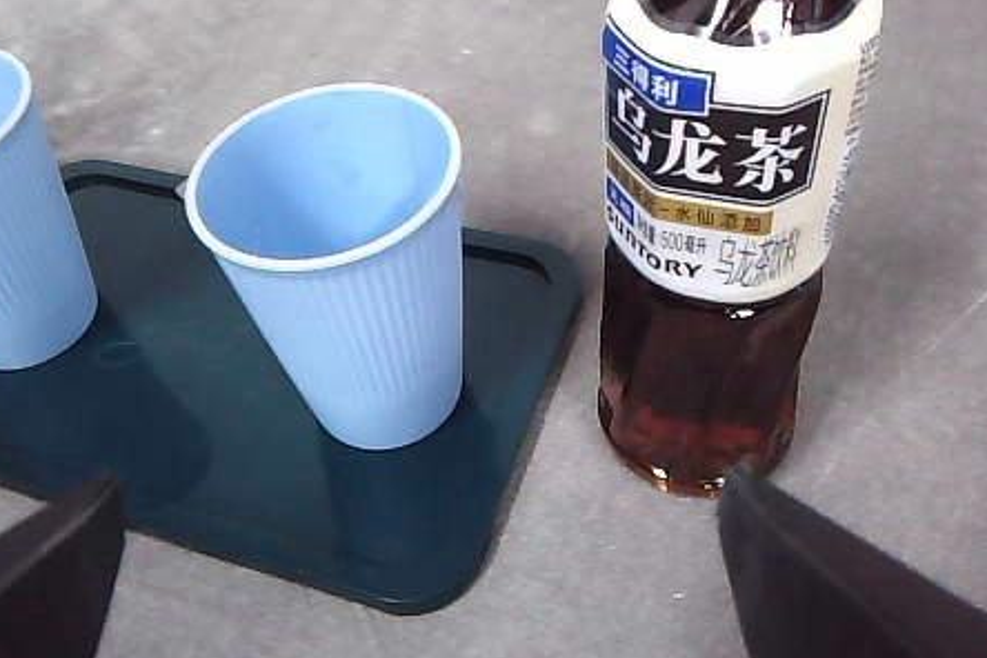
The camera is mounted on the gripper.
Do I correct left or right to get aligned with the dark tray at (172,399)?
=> Left
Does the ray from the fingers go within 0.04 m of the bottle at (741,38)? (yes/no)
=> No
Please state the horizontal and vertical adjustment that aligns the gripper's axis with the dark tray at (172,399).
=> 0.093 m to the left; 0.110 m down
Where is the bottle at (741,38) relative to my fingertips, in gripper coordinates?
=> 0.065 m to the right; 0.041 m up; 0.104 m forward
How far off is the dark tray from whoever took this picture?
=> 0.374 m
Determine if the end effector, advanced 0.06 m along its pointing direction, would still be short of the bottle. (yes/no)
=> Yes
